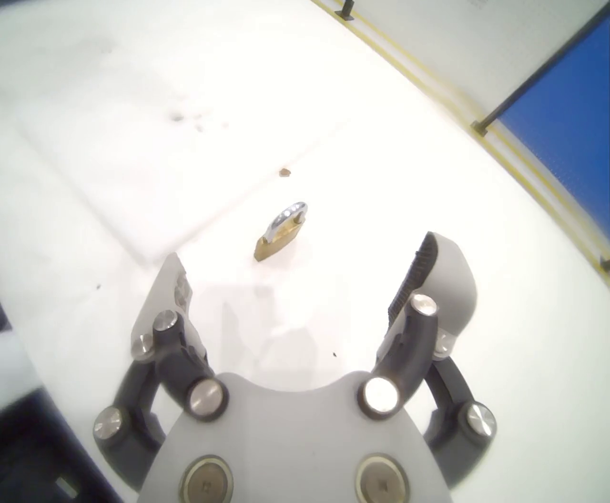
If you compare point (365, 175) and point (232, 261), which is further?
point (365, 175)

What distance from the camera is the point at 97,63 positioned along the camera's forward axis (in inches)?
9.22

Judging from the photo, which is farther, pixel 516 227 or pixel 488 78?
pixel 488 78

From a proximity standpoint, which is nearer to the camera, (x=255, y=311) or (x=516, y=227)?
(x=255, y=311)

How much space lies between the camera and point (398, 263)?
23.5cm

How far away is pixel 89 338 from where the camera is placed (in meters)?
0.144

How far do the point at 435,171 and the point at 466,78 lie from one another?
1943mm

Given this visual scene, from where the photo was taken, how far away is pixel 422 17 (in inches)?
59.68

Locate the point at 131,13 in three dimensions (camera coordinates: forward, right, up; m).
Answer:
(0.284, -0.234, 0.321)

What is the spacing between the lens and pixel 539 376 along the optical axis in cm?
22.9

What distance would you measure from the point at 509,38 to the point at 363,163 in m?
1.981

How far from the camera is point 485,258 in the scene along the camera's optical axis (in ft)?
0.898

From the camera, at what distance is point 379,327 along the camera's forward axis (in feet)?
0.666

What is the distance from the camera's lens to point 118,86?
22.9 cm

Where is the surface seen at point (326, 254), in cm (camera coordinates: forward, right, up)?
(21.7, 2.4, -1.1)

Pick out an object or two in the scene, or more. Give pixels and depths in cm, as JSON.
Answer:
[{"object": "padlock", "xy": [279, 234], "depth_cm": 17.8}, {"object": "pale mat", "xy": [118, 152], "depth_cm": 20.0}]

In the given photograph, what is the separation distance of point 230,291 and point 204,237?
0.051 m

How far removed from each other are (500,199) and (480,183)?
0.040 m
